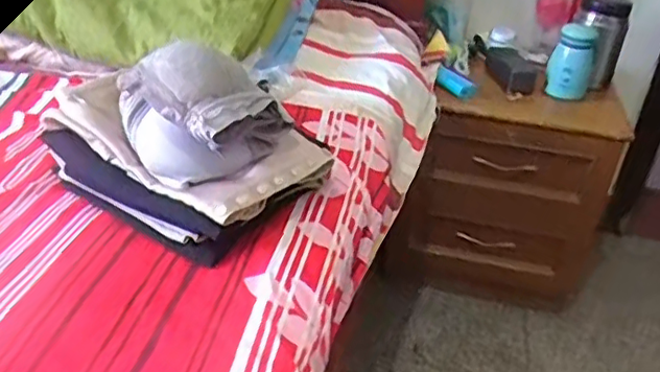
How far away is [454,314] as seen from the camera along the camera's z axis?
132.5 cm

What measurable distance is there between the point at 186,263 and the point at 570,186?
82.7cm

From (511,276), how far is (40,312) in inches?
39.14

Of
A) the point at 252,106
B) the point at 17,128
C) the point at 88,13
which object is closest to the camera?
the point at 252,106

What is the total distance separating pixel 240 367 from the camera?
22.25 inches

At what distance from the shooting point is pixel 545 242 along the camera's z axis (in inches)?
50.58

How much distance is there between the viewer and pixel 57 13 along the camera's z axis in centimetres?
102.8

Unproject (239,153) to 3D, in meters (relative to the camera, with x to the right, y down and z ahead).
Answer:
(-0.101, -0.037, 0.710)

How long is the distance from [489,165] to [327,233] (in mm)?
567

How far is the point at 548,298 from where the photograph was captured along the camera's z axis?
52.72 inches

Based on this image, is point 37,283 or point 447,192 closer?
point 37,283

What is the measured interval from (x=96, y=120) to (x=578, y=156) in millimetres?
870

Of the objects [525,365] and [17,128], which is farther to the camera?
[525,365]

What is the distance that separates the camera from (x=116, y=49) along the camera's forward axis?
1008 millimetres

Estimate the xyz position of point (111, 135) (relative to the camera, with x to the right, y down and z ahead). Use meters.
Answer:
(-0.249, -0.058, 0.721)

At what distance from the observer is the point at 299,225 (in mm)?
737

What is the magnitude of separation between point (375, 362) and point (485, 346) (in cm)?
24.0

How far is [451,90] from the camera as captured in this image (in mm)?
1204

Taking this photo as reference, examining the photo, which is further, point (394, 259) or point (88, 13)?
point (394, 259)

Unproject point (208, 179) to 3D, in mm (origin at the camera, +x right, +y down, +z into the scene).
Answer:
(-134, -7, 698)

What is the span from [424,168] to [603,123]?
0.350 metres

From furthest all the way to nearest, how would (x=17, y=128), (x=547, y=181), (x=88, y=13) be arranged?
(x=547, y=181) > (x=88, y=13) > (x=17, y=128)

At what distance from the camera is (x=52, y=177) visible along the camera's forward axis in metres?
0.766
